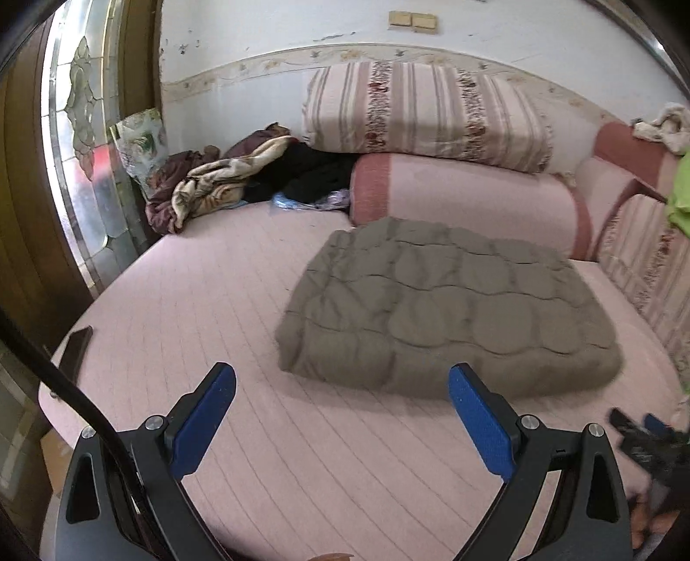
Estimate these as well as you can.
- sensor-to-spot at pixel (385,462) distance: 0.232 m
- closer: the folded quilted garment at (448,307) or the striped cushion at (426,112): the folded quilted garment
- Distance (the folded quilted garment at (448,307), the striped cushion at (426,112)): 0.601 m
- estimated 3D distance, the spot at pixel (310,271) to the spot at pixel (155,141): 0.975 m
- viewer distance to the bed cover at (205,303): 0.444 m
- the spot at pixel (553,298) depth value: 0.317 m
- camera depth of the spot at pixel (417,201): 0.684 m
